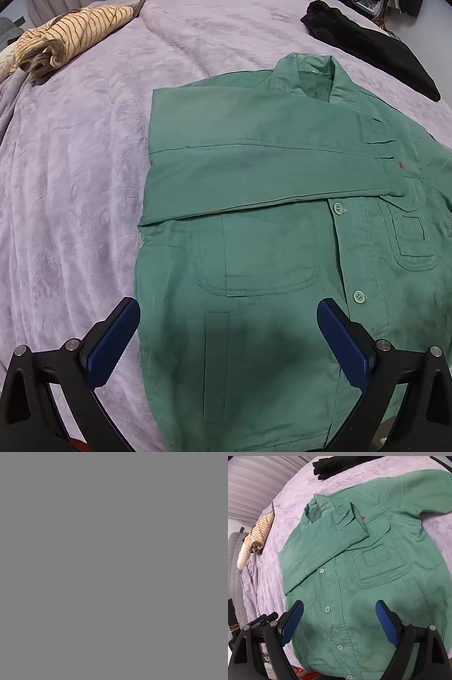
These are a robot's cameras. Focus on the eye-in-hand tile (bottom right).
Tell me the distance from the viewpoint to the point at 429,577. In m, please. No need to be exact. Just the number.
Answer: 0.14
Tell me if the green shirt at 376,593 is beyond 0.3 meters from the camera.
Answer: no
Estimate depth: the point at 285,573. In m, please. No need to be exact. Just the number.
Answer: 0.41
